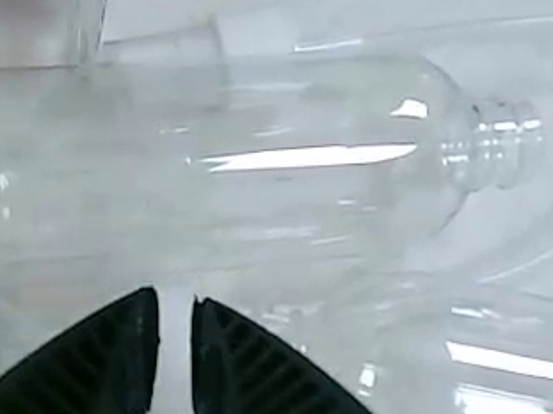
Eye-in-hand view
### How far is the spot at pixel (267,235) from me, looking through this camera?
That's 196 mm.

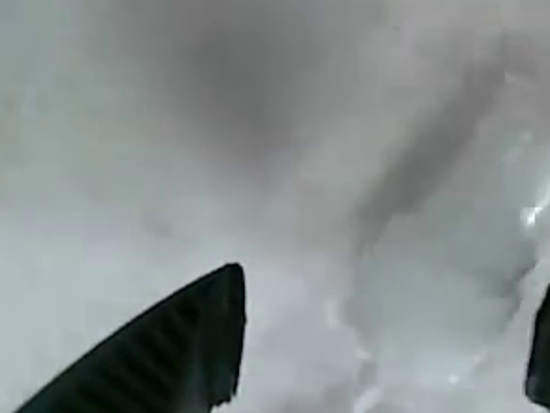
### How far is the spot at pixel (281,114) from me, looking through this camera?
That's 146 mm.

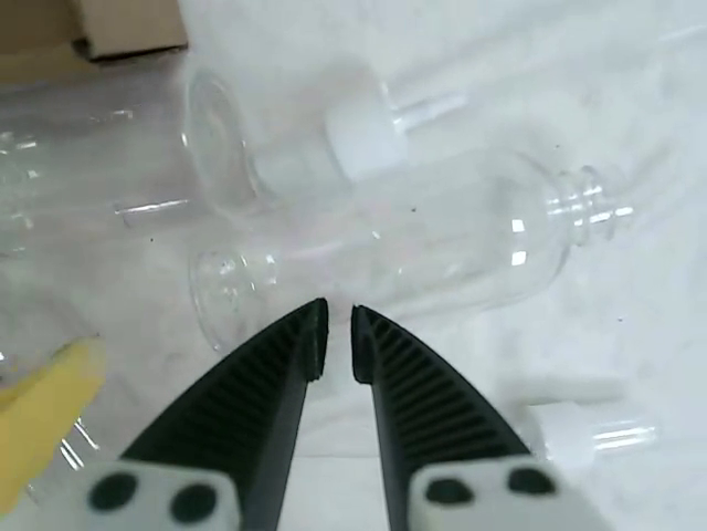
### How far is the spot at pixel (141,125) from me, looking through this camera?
That's 143 mm.

